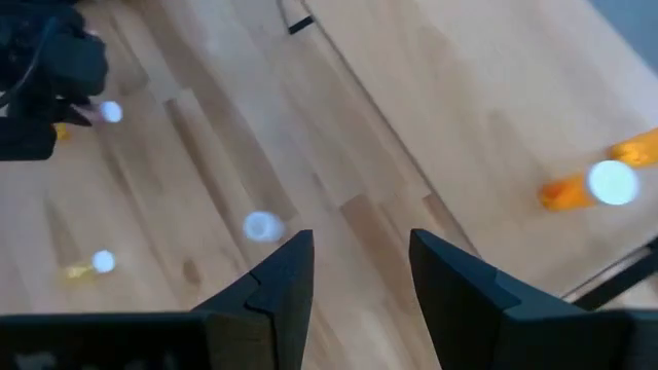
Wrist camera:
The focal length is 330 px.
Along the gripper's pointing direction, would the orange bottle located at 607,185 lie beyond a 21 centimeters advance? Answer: No
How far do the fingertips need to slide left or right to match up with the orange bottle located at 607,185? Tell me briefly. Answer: Something like 14.6 centimeters to the right.
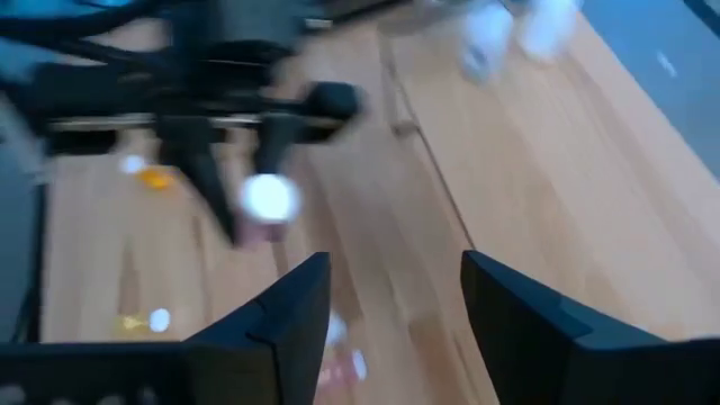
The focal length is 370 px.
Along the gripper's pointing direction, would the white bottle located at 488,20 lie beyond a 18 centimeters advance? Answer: Yes
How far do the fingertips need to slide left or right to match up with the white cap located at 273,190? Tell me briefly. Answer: Something like 7.0 centimeters to the left.
